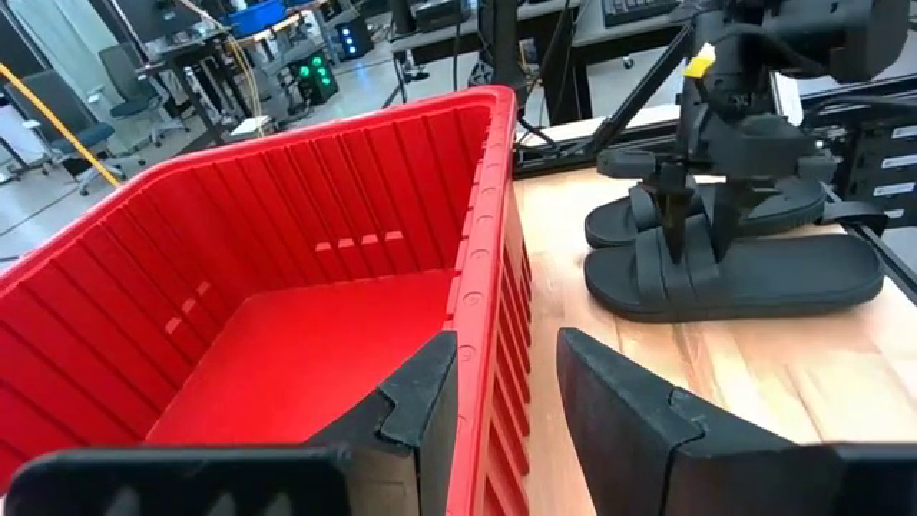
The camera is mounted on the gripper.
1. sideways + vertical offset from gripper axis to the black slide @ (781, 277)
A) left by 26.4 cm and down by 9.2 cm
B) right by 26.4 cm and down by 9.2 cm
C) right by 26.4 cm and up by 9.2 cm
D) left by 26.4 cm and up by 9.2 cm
B
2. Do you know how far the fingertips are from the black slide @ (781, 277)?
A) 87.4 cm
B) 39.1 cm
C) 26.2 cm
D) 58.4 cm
B
